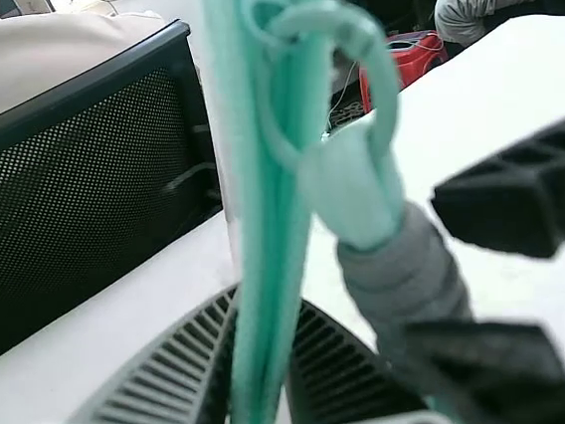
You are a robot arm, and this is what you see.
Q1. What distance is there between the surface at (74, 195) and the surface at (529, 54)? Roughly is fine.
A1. ~20 in

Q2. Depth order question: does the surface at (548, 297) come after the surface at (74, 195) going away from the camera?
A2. no

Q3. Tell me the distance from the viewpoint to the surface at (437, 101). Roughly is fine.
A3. ~20 in

